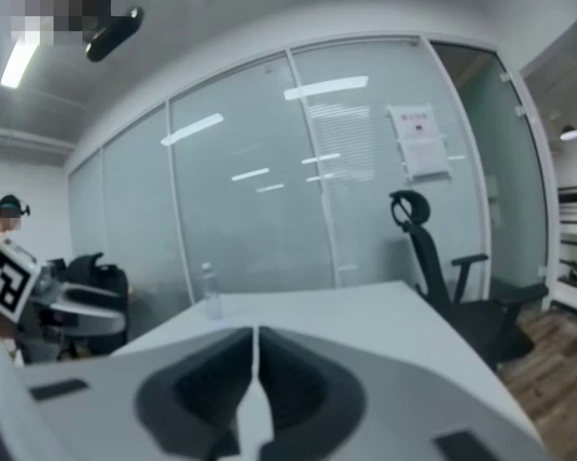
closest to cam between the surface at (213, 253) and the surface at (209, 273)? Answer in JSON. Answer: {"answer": "surface at (209, 273)"}
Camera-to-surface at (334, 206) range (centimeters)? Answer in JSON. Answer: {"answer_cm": 113.1}
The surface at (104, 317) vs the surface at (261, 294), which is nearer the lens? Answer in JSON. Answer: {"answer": "surface at (104, 317)"}
